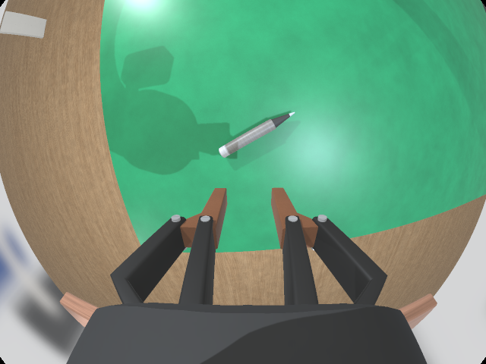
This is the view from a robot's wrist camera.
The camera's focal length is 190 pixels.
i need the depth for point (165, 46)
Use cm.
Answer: ~15 cm
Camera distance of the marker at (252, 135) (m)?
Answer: ~0.18 m
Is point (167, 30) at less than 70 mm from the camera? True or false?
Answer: False
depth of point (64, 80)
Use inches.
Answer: ~35 in
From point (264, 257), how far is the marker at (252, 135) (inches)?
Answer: ~57 in
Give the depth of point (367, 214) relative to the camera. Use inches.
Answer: ~9 in
